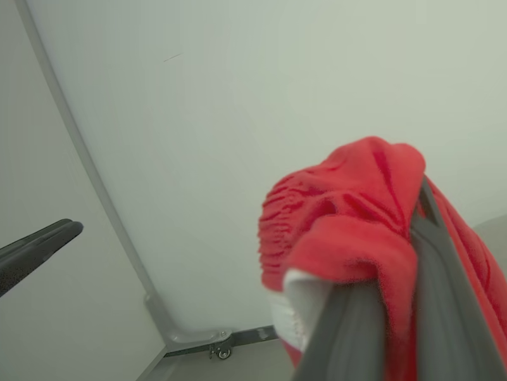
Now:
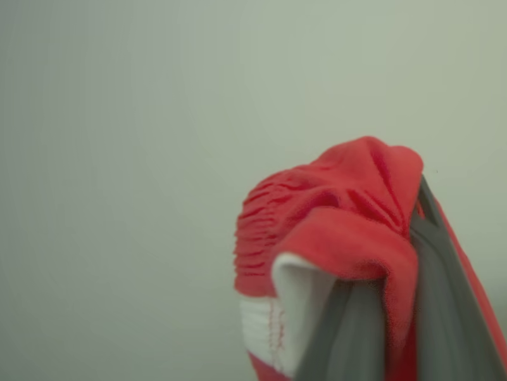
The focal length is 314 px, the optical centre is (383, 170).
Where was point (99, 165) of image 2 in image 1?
[322, 59]
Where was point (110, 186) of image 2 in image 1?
[329, 76]
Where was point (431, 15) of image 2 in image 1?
out of view
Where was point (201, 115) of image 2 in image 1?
[389, 8]
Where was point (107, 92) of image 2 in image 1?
[324, 0]
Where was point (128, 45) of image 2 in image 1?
out of view
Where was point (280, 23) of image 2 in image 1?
out of view
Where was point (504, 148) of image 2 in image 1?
out of view
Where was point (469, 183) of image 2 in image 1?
out of view
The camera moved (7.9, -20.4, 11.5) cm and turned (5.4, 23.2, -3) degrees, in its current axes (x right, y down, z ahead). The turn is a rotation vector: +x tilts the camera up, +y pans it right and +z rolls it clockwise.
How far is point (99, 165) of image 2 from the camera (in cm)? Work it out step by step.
Match in image 1: (322, 59)
Lens distortion: too large to triangulate
Depth ≈ 54.5 cm
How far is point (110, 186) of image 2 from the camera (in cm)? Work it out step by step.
Match in image 1: (329, 76)
Lens distortion: too large to triangulate
Depth ≈ 55.7 cm
